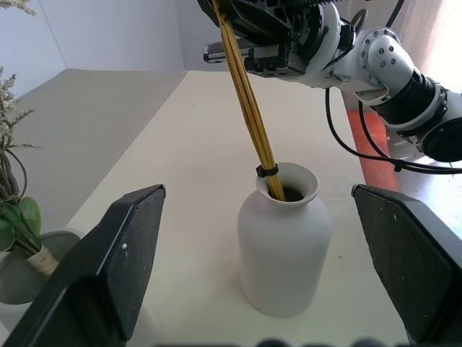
Q1. How wide does the rounded vase measure?
A: 114 mm B: 44 mm C: 71 mm D: 184 mm
A1. C

Q2. Please tell me the depth of the rounded vase as seen from the camera.
A: 809 mm B: 413 mm C: 108 mm D: 211 mm
A2. D

